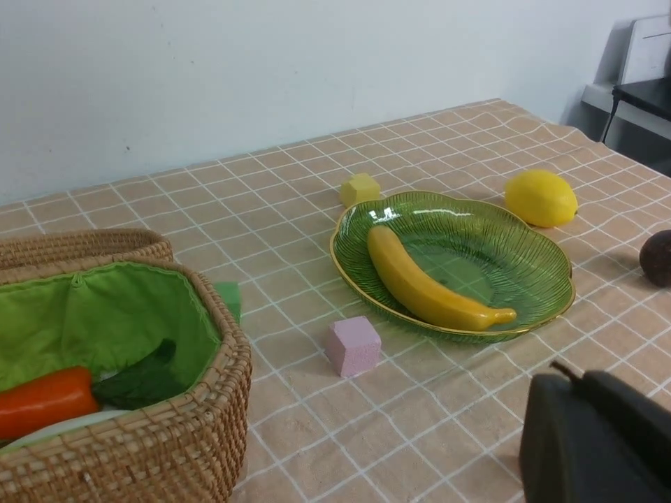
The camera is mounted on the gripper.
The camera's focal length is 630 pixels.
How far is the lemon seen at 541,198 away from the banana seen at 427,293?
approximately 27.3 centimetres

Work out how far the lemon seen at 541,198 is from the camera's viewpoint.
approximately 79.0 centimetres

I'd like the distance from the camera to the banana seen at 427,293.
approximately 60.2 centimetres

